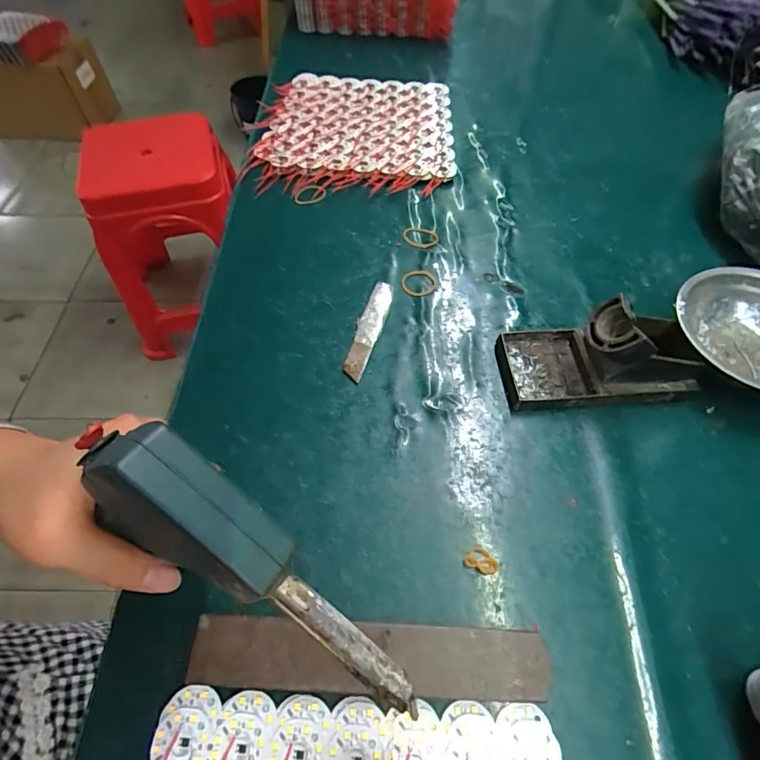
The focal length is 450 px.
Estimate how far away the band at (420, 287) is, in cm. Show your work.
Endpoints: (401, 283), (437, 283)
Physical size ~ 3.5 cm
Size in the image = 437 - 401 = 36 px
Depth = focal length * physical size / size in the image = 450 * 3.5 / 36 = 43.8 cm
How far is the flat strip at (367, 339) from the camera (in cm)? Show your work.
Endpoints: (388, 284), (347, 376)
Physical size ~ 8.9 cm
Size in the image = sqrt((388 - 347)**2 + (376 - 284)**2) = 101 px
Depth = focal length * physical size / size in the image = 450 * 8.9 / 101 = 39.7 cm
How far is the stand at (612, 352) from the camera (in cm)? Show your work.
Endpoints: (502, 378), (705, 363)
Physical size ~ 16.1 cm
Size in the image = sqrt((705 - 502)**2 + (378 - 363)**2) = 204 px
Depth = focal length * physical size / size in the image = 450 * 16.1 / 204 = 35.5 cm
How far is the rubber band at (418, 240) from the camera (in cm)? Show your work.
Endpoints: (402, 235), (439, 242)
Physical size ~ 3.9 cm
Size in the image = sqrt((439 - 402)**2 + (242 - 235)**2) = 38 px
Depth = focal length * physical size / size in the image = 450 * 3.9 / 38 = 46.2 cm
